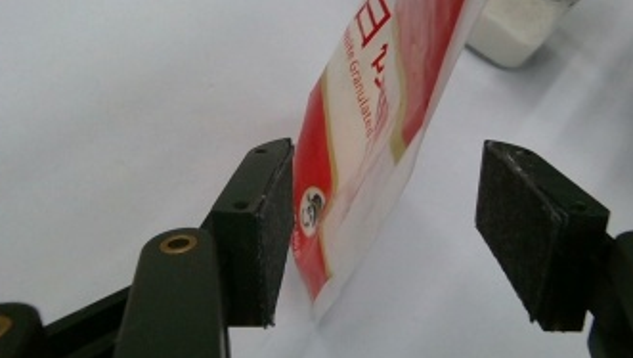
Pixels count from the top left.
Operator: Any jar in view?
Robot: Yes.
Operator: Let me know the depth of pixel (331,96). Roughly is fine. Spell it out.
Robot: Eighteen centimetres.
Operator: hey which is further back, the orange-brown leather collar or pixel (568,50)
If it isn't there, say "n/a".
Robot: n/a
Operator: How far is pixel (199,54) from pixel (628,175)? Roughly is fine. Spell it out.
Robot: Thirty-one centimetres.
